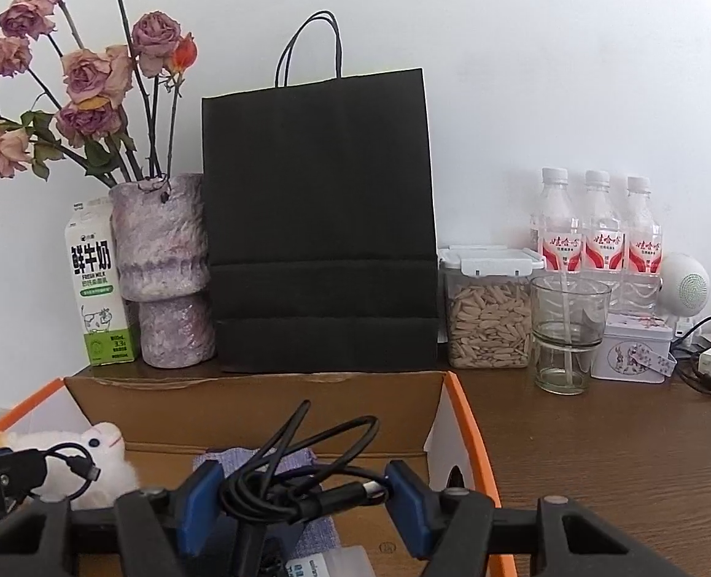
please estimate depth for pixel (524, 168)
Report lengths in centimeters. About 54.3 centimeters.
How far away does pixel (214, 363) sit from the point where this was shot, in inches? About 22.0 inches.
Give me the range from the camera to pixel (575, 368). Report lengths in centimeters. About 42.8 centimeters.
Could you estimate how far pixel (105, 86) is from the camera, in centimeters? About 39.0 centimeters.
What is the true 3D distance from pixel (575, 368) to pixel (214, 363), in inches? About 16.8 inches.
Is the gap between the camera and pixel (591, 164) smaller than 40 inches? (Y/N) Y.
